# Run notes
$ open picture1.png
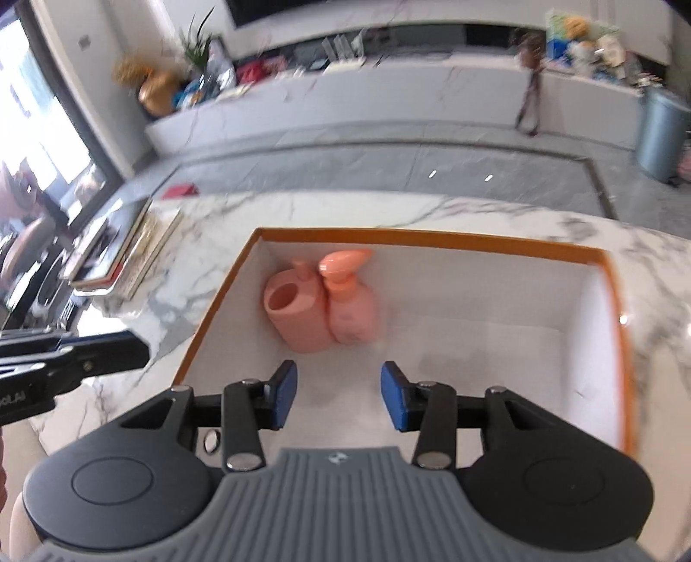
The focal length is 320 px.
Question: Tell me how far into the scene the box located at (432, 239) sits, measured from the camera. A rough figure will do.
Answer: 23 cm

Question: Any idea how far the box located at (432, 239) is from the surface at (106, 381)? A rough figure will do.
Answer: 46 cm

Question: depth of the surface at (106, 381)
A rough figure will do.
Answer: 36 cm

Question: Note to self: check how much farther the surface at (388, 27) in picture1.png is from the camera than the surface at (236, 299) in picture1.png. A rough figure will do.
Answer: 95 cm

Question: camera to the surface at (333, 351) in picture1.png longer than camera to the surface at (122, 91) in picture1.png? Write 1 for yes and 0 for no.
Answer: 0

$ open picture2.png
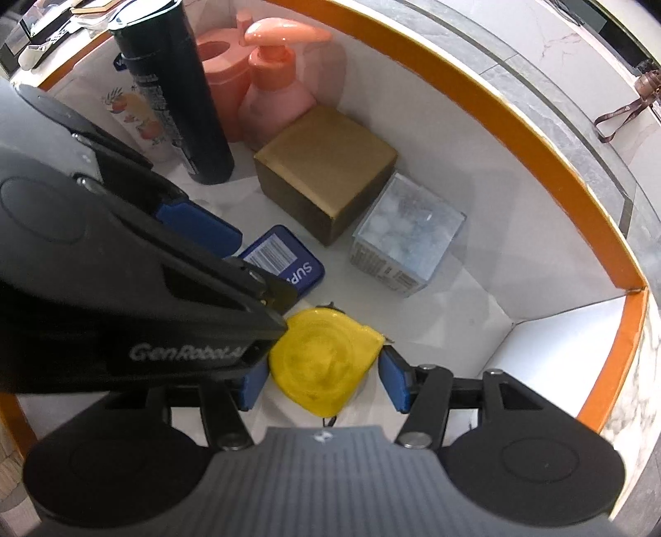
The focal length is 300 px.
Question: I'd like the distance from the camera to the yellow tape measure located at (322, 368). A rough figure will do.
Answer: 13 cm

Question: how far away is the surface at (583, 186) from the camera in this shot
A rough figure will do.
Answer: 8 cm

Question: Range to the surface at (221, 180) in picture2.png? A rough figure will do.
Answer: 19 cm

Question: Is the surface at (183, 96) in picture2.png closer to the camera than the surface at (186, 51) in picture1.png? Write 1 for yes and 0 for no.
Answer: 1

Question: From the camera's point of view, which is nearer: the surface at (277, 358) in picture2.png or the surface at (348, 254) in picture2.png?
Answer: the surface at (277, 358) in picture2.png

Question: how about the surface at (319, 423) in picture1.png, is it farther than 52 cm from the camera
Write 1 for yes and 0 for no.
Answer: 0

